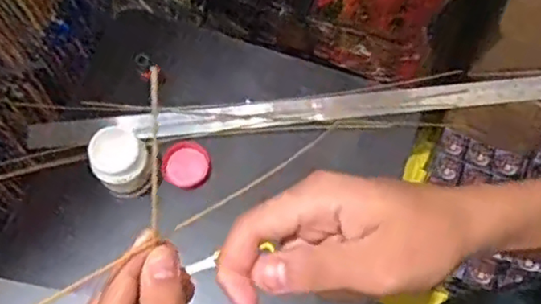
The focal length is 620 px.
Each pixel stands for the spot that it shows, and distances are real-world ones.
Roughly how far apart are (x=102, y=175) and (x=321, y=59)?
0.58 m

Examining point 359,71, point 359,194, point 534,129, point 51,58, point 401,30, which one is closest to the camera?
point 359,194

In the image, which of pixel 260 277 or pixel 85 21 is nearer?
pixel 260 277

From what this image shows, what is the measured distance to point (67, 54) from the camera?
2.824 feet

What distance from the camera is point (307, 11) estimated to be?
0.95 m

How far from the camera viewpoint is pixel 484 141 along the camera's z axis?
1.34 metres

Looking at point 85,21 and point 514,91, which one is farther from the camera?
point 85,21

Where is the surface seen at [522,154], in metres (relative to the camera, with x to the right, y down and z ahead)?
(0.540, 0.004, 1.328)

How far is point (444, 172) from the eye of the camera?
133.8 centimetres

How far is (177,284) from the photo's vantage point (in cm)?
31.7

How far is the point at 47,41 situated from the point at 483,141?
3.031 feet

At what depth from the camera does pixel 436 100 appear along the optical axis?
731 mm

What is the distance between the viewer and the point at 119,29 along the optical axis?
0.90m

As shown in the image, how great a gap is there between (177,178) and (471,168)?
81.6 centimetres

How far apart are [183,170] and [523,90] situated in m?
0.42

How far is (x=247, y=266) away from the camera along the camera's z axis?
311mm

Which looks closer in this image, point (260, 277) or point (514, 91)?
point (260, 277)

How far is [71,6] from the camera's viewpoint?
83.7 centimetres

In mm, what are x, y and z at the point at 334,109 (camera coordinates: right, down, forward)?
(75, -50, 733)

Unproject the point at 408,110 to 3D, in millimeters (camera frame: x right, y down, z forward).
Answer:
(162, -49, 729)

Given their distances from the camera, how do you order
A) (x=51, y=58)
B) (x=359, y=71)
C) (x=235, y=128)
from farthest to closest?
(x=359, y=71) > (x=51, y=58) > (x=235, y=128)

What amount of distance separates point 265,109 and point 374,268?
452 mm

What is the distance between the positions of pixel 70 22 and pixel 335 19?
389 millimetres
